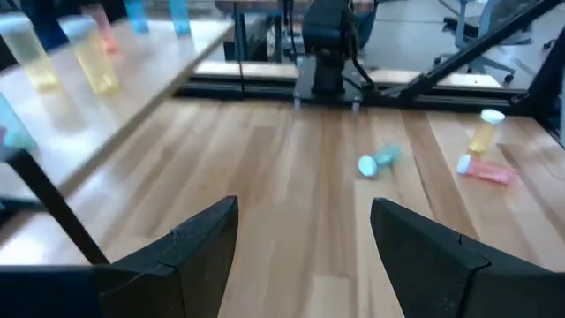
1. pos of the yellow bottle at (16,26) relative to cam, x right, y down, z forward, in centimetres
(-22.8, -11.4, 24.2)
